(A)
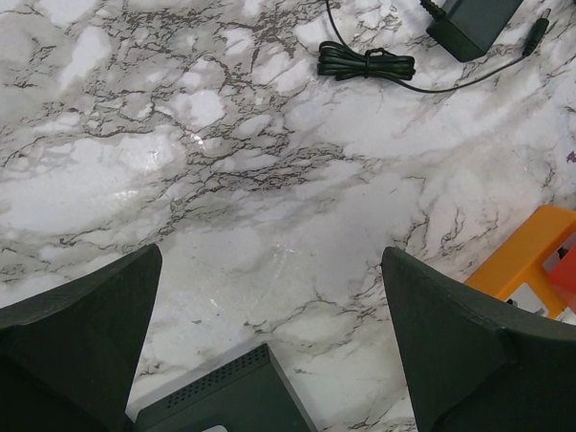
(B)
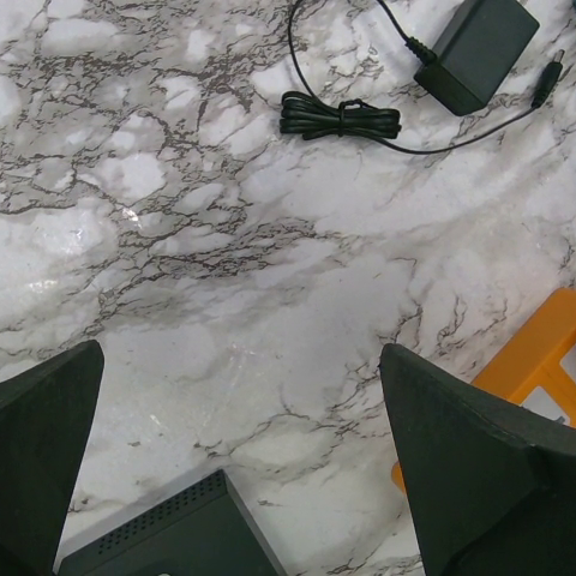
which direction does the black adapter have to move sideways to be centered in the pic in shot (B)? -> Left.
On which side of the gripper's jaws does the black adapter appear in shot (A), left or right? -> Right.
